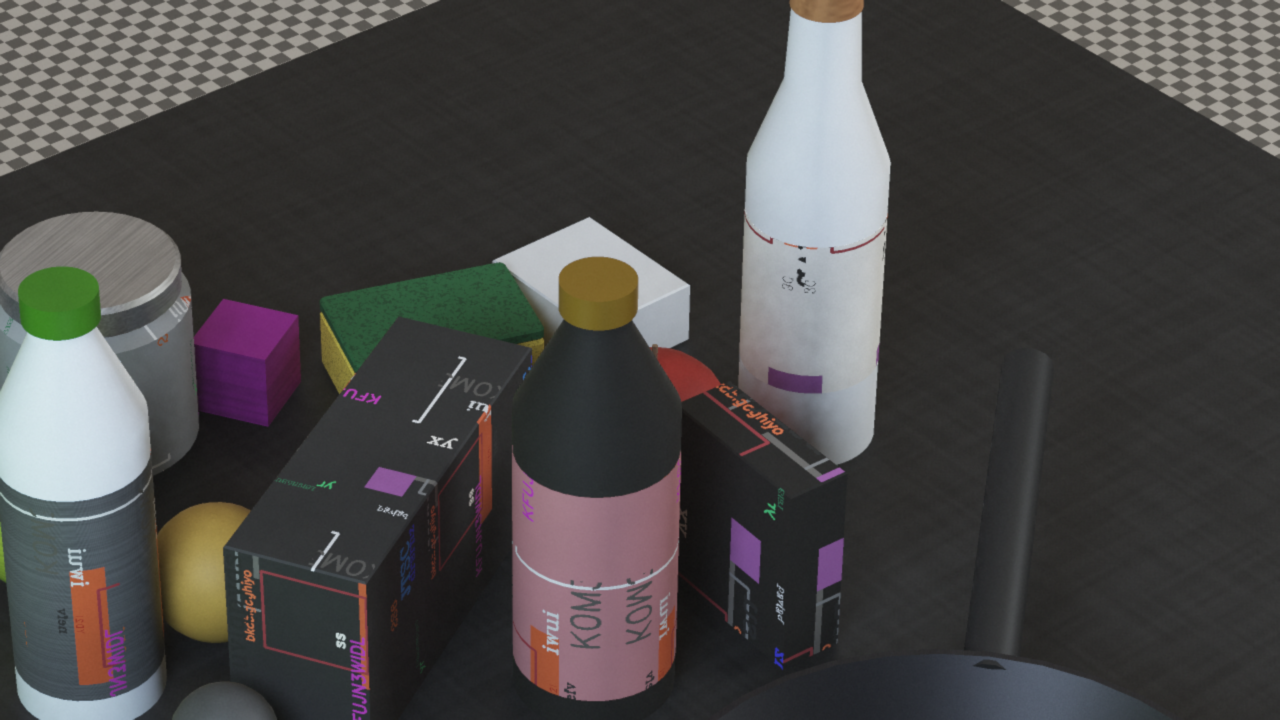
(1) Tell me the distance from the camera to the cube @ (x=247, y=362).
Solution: About 1.70 m
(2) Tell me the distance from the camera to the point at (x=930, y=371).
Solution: About 1.76 m
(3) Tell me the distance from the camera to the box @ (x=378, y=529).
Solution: About 1.51 m
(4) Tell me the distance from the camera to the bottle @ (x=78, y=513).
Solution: About 1.49 m
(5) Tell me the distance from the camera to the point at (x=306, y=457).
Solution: About 1.55 m
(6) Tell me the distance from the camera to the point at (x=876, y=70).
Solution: About 1.96 m
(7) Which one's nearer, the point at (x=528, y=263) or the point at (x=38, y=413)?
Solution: The point at (x=38, y=413)
